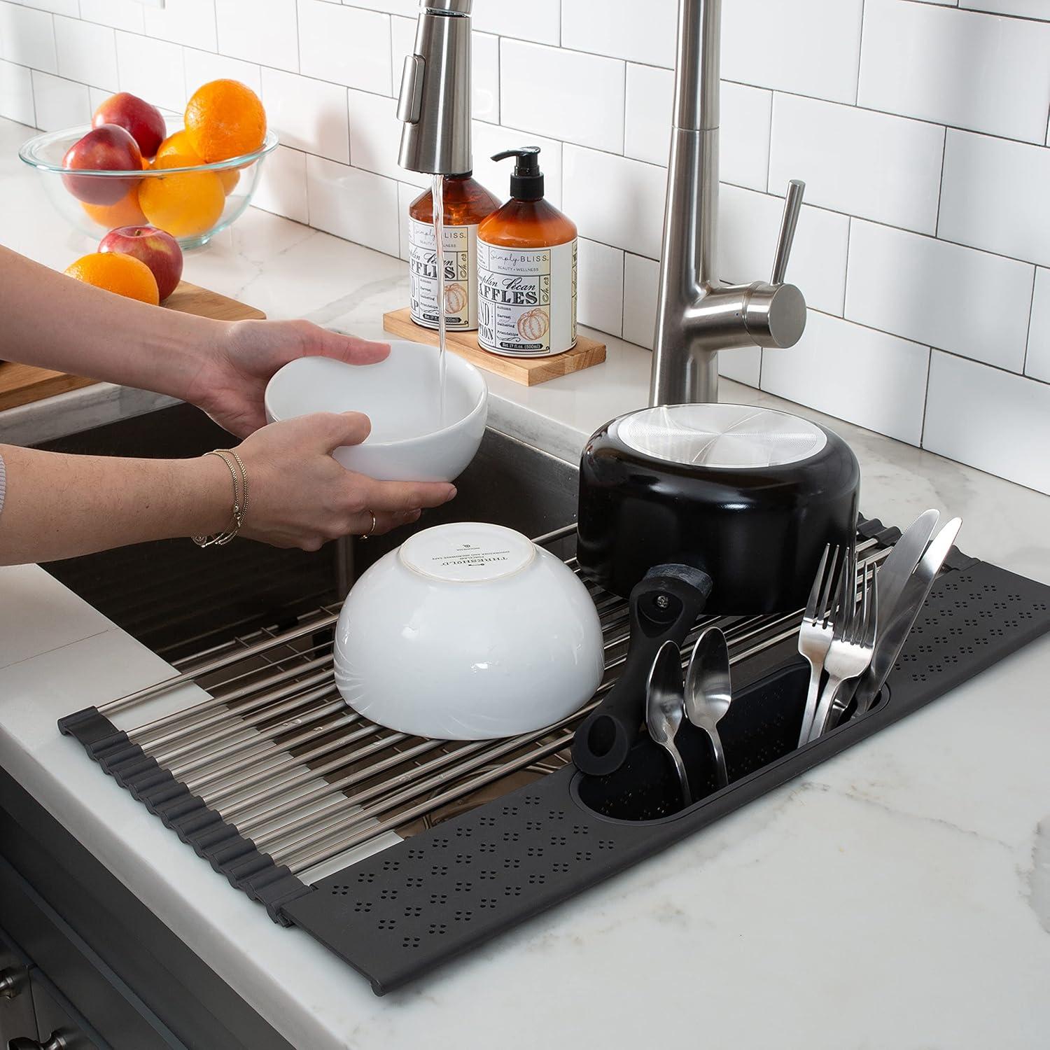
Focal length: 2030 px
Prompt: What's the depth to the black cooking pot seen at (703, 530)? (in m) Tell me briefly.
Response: The camera is 1.29 m from the black cooking pot seen at (703, 530).

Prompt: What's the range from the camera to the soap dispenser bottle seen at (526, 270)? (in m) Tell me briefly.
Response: Looks like 1.65 m.

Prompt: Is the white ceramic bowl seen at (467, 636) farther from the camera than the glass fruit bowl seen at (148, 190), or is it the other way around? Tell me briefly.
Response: I think the glass fruit bowl.

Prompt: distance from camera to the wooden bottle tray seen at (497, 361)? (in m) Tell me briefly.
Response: Roughly 1.70 m from the viewpoint.

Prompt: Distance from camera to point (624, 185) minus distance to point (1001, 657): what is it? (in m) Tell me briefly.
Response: The gap is 0.45 m.

